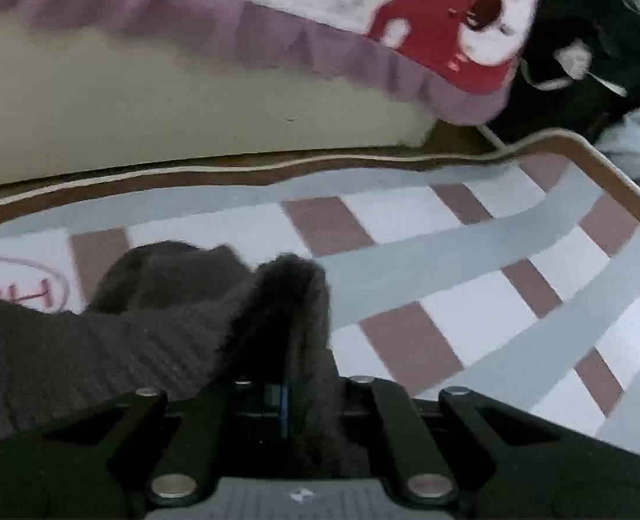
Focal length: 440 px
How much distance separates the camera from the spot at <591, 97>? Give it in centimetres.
Its depth is about 47.7 cm.

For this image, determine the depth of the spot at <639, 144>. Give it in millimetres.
I'd estimate 438 mm.

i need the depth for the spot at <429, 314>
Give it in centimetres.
Roughly 37.3 cm.

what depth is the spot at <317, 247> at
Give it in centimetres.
Around 38.4 cm.

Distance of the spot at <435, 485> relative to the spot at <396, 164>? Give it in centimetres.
It comes to 49.3 cm.

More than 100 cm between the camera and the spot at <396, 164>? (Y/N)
N.

